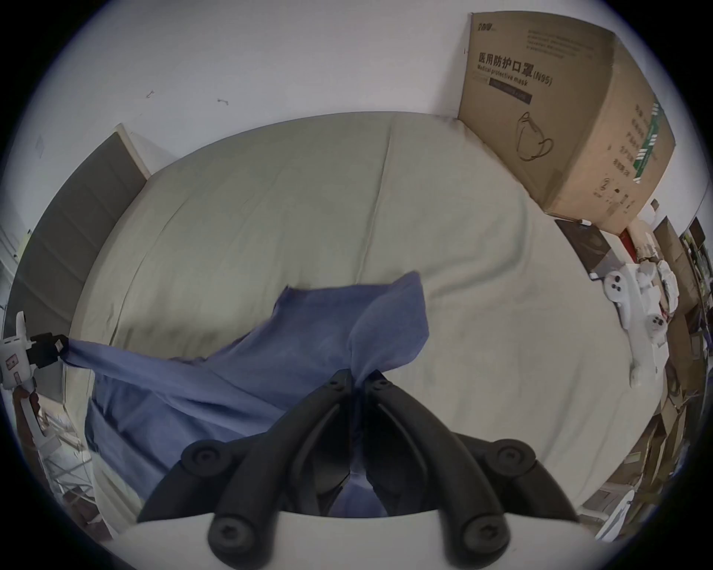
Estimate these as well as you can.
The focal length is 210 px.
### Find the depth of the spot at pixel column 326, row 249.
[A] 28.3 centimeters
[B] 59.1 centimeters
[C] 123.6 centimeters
A

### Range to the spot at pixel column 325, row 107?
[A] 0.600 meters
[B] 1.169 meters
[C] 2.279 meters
A

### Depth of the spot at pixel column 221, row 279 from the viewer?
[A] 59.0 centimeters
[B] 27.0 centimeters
B

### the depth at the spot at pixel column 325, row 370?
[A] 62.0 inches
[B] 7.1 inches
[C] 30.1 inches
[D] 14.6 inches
B

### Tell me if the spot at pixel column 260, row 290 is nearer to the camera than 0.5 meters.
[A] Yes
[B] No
A

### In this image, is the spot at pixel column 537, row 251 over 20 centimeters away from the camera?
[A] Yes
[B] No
A

